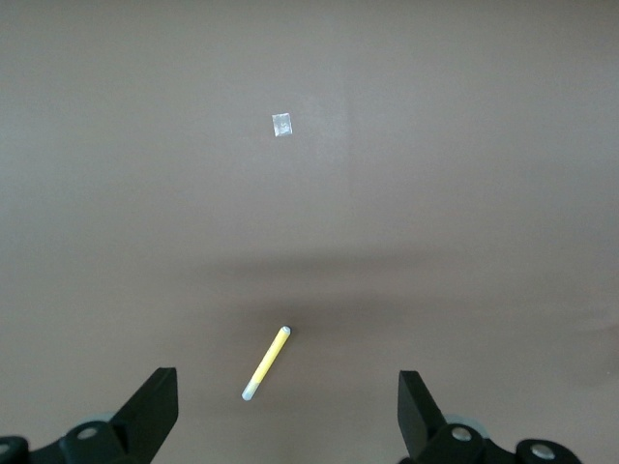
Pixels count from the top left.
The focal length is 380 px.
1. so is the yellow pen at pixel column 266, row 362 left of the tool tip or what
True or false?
True
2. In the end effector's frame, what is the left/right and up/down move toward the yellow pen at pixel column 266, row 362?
Left 6.0 centimeters, then down 16.3 centimeters.
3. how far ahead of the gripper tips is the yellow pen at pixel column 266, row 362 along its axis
Approx. 38.5 centimeters.
